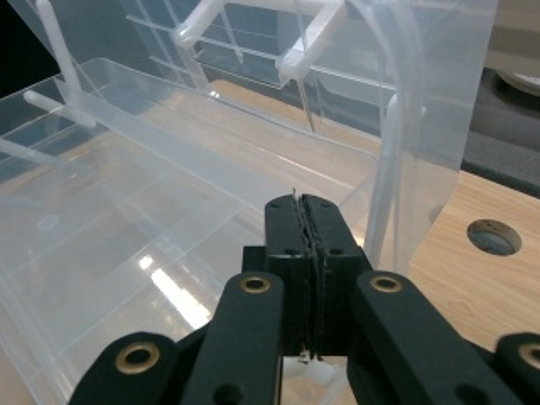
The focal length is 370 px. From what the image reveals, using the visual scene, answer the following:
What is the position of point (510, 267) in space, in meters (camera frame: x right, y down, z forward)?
(0.227, 0.061, 0.346)

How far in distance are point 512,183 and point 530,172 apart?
99 mm

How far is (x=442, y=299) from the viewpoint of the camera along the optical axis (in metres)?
0.33

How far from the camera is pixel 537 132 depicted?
1.46 meters

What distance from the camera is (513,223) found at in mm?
385

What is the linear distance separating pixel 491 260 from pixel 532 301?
0.157 ft

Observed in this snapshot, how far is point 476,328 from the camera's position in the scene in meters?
0.31

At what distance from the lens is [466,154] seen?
4.595ft

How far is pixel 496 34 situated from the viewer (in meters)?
1.17

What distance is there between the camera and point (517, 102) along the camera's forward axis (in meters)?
1.63

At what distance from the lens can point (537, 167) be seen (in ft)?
4.30

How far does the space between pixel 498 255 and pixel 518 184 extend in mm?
1103

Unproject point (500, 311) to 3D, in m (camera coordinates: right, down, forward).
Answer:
(0.198, 0.094, 0.315)

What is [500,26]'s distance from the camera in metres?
1.15

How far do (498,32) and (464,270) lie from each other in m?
1.16

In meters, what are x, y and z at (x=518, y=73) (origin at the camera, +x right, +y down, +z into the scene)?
(0.806, -0.418, 1.187)

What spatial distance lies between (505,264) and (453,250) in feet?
0.15

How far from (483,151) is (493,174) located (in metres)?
0.15
